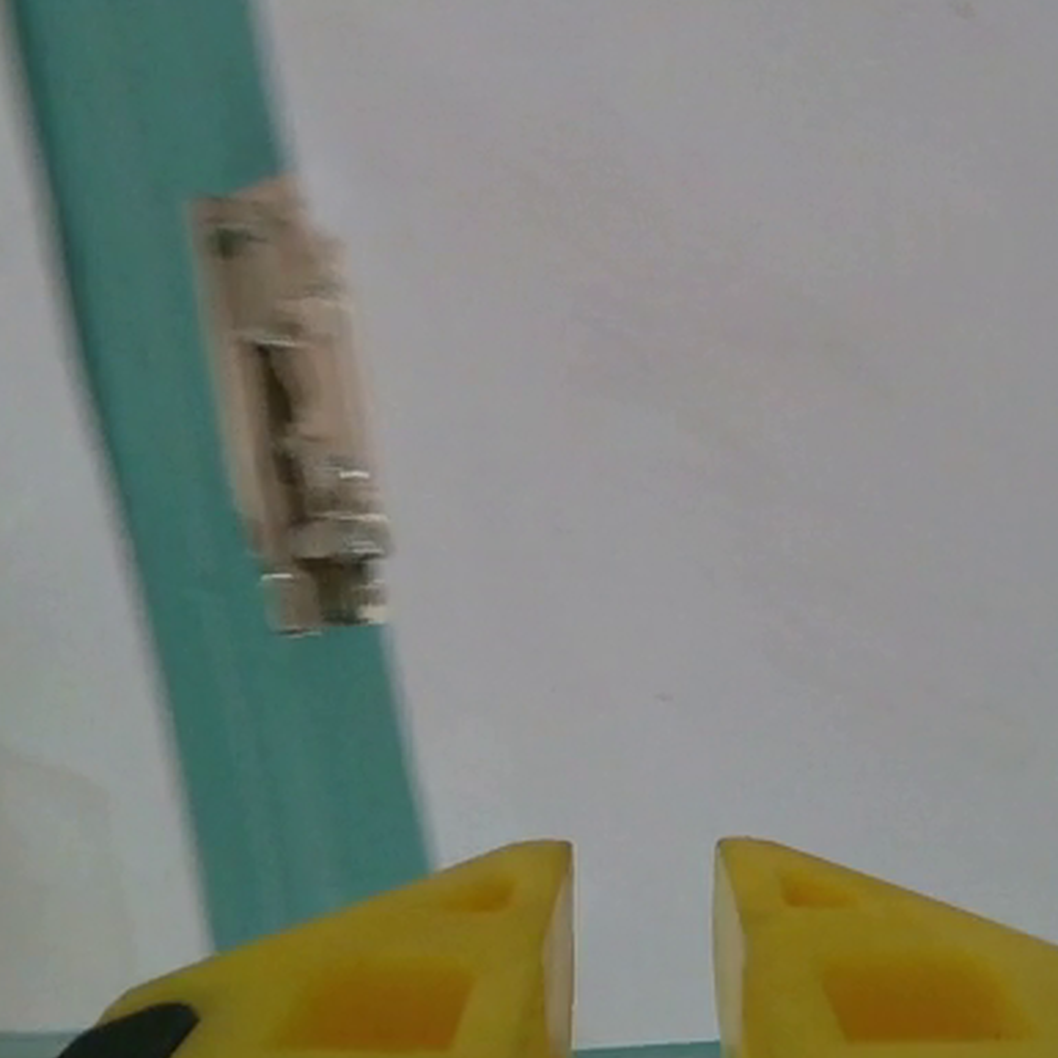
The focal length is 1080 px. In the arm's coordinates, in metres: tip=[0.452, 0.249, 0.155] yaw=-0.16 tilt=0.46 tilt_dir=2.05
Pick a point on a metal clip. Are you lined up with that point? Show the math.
Metal clip: at (295, 427)
Spot straight below the gripper: (826, 606)
Gap right in the picture ≈ -0.117 m
Gap up in the picture ≈ 0.036 m
Picture right, in the arm's axes = (cos(yaw), sin(yaw)) = (cos(-0.16), sin(-0.16)) = (0.987, -0.159)
Picture up, in the arm's axes = (-sin(yaw), cos(yaw)) = (0.159, 0.987)
Move = gap right × picture right + gap up × picture up = -0.117 × (0.987, -0.159) + 0.036 × (0.159, 0.987) = (-0.110, 0.054) m
Goal = tip + move = (0.452, 0.249) + (-0.110, 0.054) = (0.342, 0.303) m
Length of the move = √((-0.110)² + 0.054²) = 0.123 m
Lined up (within 0.02 m)? 0.123 ≥ 0.02, so no
